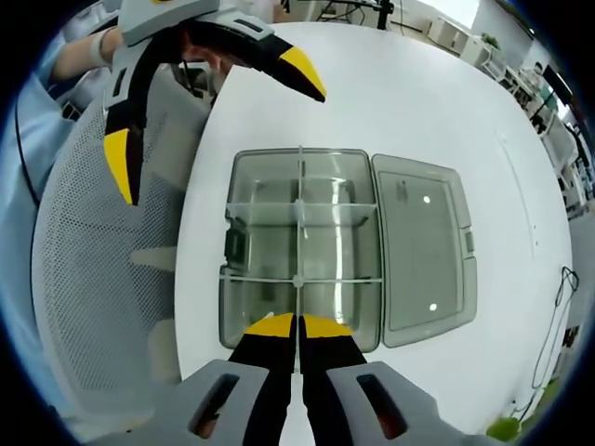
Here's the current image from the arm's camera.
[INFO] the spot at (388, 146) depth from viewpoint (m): 0.21
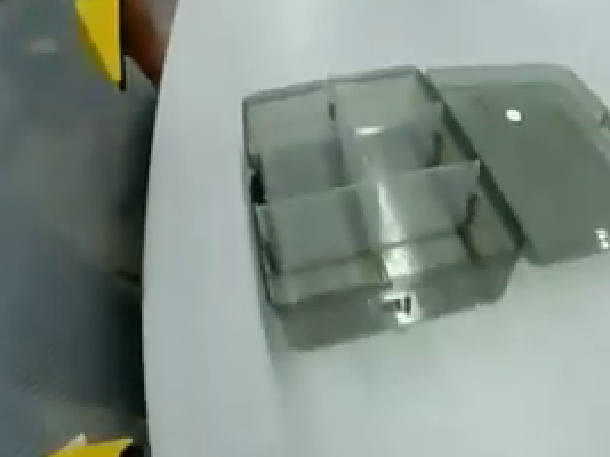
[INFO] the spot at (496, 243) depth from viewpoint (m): 0.23
